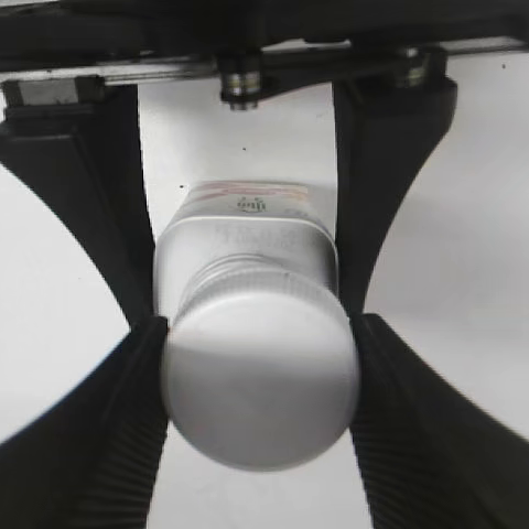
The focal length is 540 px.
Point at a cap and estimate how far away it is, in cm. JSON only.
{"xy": [258, 374], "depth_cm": 10.1}
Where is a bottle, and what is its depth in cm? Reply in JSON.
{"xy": [241, 231], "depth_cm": 16.0}
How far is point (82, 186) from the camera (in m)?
0.13
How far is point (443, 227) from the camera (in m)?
0.26
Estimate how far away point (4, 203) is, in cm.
25.0
